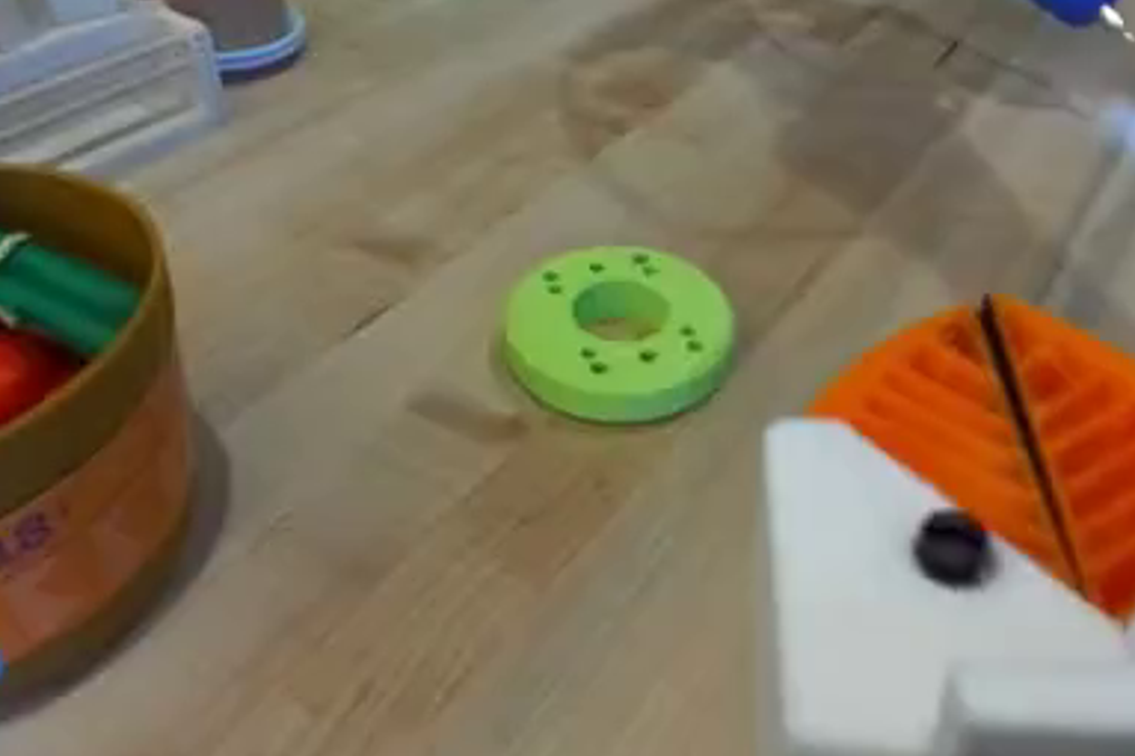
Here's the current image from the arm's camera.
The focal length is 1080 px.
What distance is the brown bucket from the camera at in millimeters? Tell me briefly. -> 256 millimeters.
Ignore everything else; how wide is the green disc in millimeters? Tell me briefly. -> Somewhere near 86 millimeters.
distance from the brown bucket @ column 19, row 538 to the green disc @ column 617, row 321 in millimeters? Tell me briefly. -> roughly 223 millimeters
